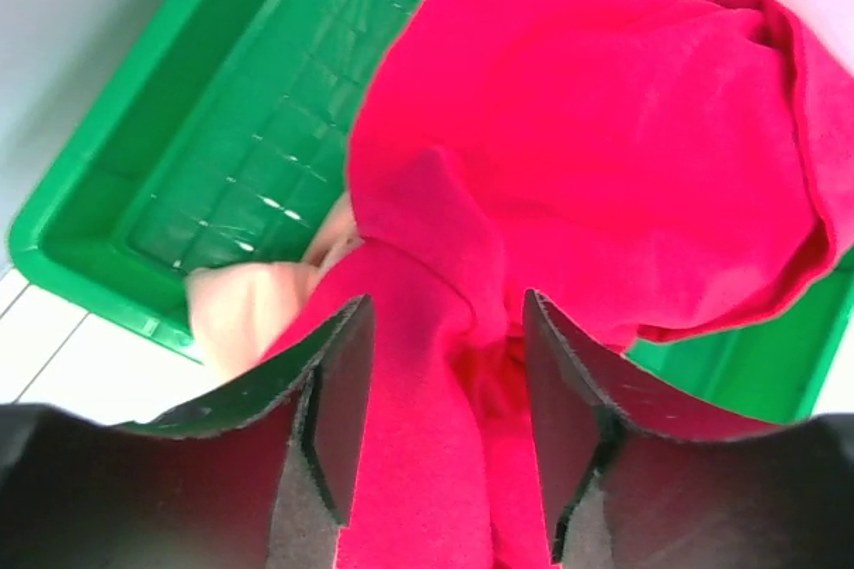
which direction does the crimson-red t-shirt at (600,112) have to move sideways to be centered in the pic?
Left.
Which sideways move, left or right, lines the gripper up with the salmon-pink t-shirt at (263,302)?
Left.
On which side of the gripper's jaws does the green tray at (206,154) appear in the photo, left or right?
Left.
